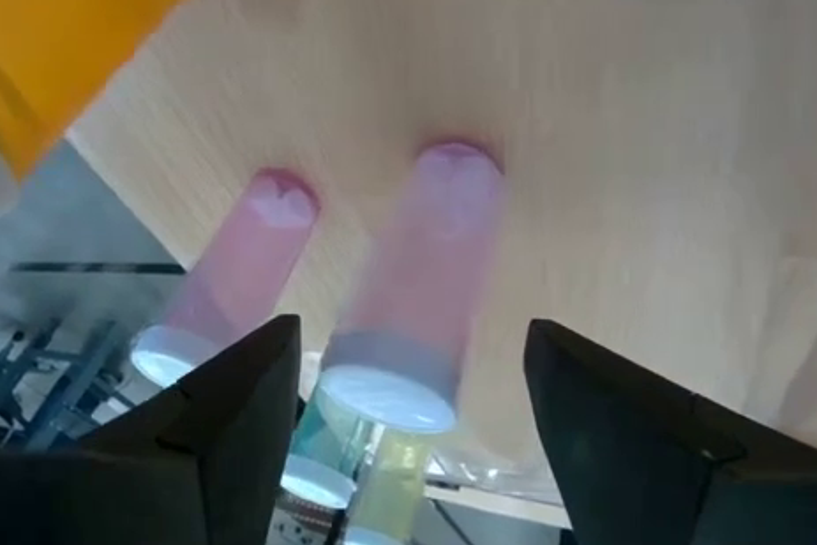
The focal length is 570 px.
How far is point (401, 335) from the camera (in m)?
0.10
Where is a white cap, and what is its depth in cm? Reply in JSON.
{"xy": [170, 350], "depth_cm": 13.0}
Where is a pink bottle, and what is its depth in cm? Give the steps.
Location: (224, 300)
Edge pixels: (160, 385), (306, 186)
Size in pixels = √((306 - 160)² + (385 - 186)²) = 247 px
Actual size ≈ 6.6 cm
Distance from the camera = focal length × actual size / size in pixels = 570 × 6.6 / 247 = 15.2 cm
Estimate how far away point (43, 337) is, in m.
3.55
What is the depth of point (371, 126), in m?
0.14
